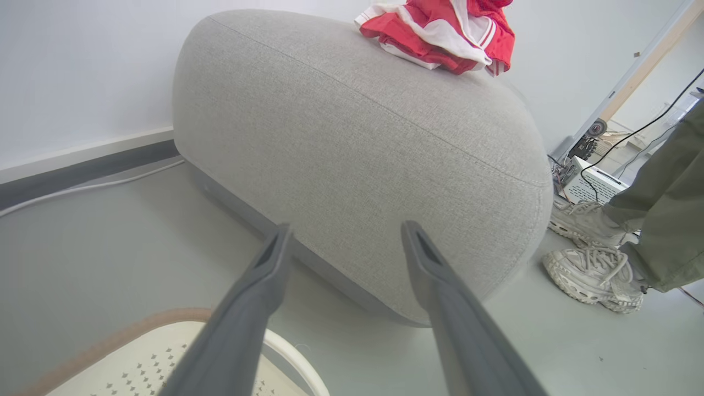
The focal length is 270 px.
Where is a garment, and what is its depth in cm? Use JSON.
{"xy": [453, 33], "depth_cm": 33.7}
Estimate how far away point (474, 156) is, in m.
0.271
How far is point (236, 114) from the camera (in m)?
0.341
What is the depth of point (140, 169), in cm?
53.8
